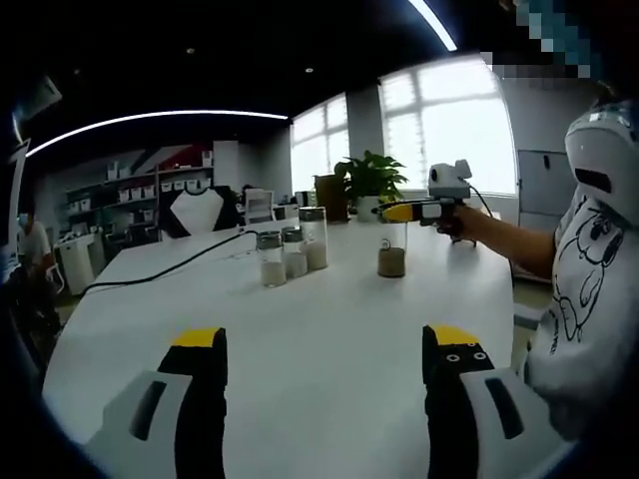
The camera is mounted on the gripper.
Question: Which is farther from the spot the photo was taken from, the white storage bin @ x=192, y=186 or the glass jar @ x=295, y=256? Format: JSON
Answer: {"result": "white storage bin"}

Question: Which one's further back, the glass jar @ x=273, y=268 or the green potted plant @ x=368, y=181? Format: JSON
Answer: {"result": "green potted plant"}

